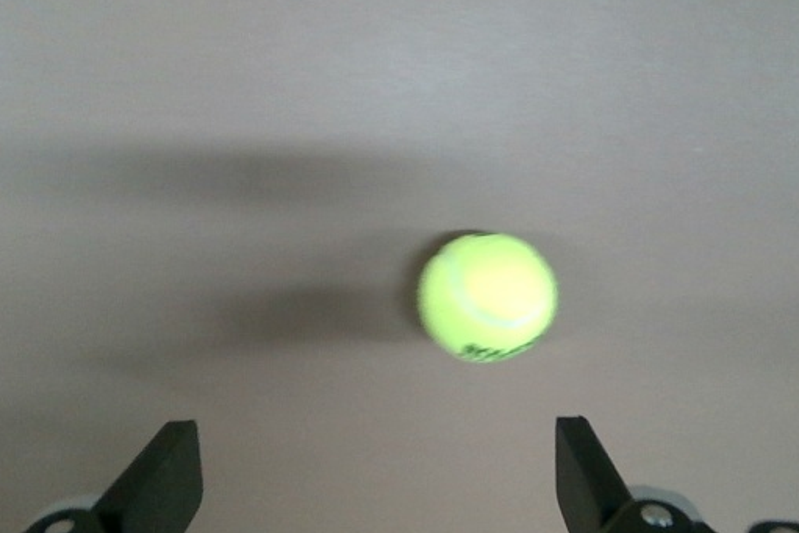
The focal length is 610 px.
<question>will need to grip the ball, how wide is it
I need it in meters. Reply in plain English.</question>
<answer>Close to 0.074 m.</answer>
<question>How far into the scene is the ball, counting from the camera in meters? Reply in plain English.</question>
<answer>About 0.296 m.</answer>
